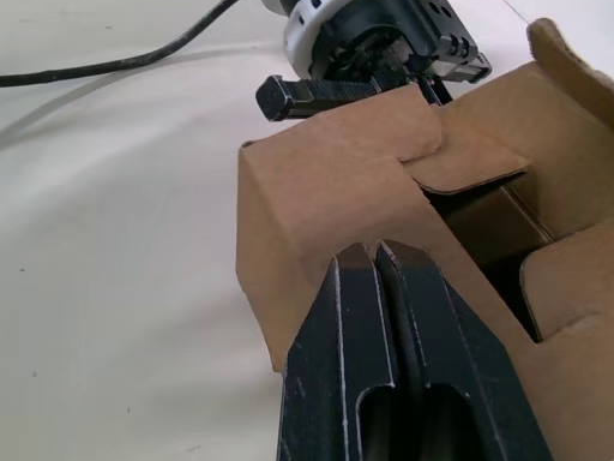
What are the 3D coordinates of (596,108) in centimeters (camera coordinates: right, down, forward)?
(7.1, -3.0, 11.2)

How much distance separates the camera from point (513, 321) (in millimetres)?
95

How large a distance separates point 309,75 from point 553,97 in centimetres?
10.0

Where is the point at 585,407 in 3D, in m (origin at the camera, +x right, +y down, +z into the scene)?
(0.052, 0.033, 0.084)

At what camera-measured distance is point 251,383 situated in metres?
0.147

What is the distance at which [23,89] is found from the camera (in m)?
0.217

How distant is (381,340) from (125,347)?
113mm

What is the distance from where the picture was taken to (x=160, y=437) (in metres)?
0.137

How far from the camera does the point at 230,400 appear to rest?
144 millimetres

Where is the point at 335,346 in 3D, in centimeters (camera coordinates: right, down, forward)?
(0.4, 1.6, 6.5)

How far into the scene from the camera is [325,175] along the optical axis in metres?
0.118

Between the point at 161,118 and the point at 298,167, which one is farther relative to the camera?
the point at 161,118

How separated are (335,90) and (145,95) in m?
0.107

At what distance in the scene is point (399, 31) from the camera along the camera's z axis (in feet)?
0.557

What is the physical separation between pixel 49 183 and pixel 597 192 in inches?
7.50

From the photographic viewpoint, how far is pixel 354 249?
9.8cm

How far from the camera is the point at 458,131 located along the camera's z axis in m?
0.138

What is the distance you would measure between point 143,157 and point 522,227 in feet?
0.499

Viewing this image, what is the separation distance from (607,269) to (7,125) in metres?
0.227

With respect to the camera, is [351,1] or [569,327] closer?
[569,327]

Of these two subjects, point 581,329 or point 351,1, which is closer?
point 581,329

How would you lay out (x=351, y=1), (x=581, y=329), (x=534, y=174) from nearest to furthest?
(x=581, y=329)
(x=534, y=174)
(x=351, y=1)

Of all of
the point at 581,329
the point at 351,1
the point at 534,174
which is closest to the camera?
the point at 581,329
